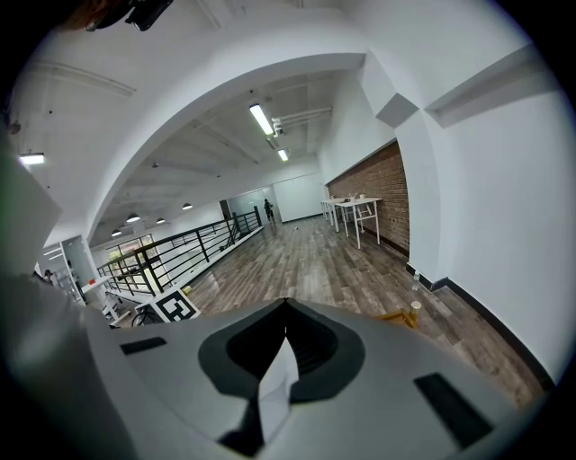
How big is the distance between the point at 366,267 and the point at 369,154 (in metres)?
1.562

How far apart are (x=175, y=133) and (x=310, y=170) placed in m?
4.579

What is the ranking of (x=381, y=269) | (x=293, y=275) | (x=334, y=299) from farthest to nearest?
(x=293, y=275)
(x=381, y=269)
(x=334, y=299)

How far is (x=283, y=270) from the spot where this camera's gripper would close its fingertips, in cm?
204.1

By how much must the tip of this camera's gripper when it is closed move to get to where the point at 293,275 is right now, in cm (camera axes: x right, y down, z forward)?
(10.9, 53.9, 174.7)

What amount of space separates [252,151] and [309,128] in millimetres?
2094

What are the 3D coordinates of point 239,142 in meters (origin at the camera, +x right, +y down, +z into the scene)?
(-1.401, -2.732, 3.547)

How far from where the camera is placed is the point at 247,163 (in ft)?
16.405

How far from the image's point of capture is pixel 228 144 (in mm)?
3372

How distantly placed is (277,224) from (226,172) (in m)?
3.030

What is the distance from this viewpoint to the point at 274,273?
6.739ft

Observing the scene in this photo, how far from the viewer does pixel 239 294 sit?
1.695 m

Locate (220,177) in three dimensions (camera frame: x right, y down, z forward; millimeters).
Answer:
(-2652, -2257, 4996)

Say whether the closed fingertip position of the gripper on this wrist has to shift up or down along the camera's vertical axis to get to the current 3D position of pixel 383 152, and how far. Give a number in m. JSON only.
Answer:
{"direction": "up", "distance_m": 1.128}

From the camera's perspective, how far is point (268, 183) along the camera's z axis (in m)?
5.173

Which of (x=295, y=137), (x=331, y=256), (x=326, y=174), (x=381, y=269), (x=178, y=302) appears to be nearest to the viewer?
(x=178, y=302)

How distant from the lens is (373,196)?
6.847 ft

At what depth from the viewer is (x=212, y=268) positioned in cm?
297.4

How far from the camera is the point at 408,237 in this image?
136.1 centimetres

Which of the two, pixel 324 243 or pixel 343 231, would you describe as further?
pixel 343 231

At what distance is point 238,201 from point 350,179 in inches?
162.92

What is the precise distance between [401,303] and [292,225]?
490.9 cm

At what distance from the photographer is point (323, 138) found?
3.627m

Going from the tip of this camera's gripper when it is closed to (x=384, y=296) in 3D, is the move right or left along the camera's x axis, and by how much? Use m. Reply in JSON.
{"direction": "right", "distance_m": 0.889}

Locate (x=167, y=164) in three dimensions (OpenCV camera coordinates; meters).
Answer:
(-3.513, -2.026, 3.036)

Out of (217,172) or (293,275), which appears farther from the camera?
(217,172)

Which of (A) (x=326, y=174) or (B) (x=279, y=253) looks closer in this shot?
(B) (x=279, y=253)
